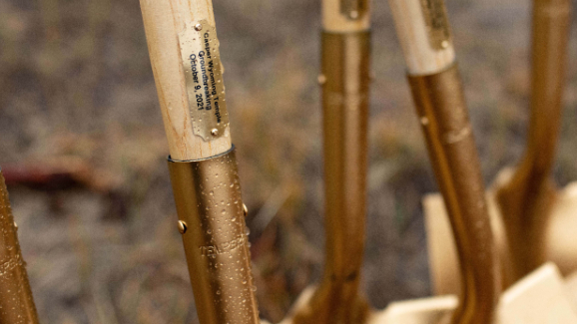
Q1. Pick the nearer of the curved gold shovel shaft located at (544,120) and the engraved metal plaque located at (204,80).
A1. engraved metal plaque

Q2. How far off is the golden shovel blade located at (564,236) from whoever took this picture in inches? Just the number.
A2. 28.0

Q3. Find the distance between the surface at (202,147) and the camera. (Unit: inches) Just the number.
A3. 16.5

